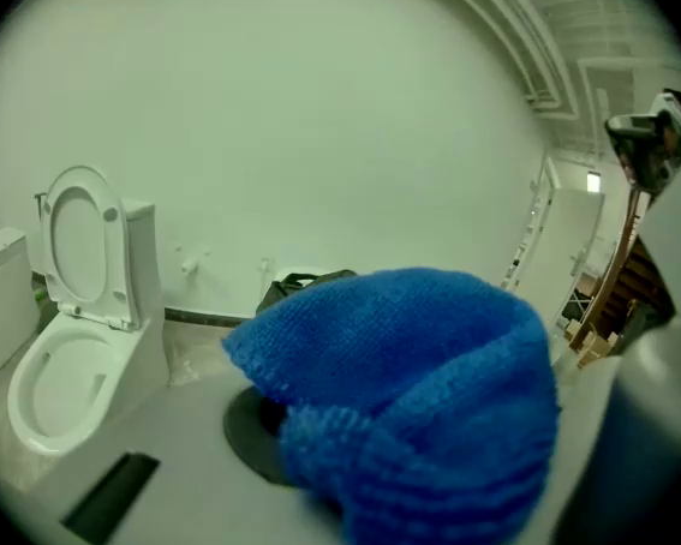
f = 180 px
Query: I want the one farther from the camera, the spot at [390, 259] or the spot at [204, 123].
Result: The spot at [390, 259]
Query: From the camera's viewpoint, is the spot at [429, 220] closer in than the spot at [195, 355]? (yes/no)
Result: No
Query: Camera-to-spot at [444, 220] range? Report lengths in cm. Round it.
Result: 108 centimetres
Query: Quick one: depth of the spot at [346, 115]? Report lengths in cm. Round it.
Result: 63 centimetres
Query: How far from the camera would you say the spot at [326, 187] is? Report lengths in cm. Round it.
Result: 76 centimetres
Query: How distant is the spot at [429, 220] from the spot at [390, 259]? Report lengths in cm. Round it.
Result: 35 centimetres
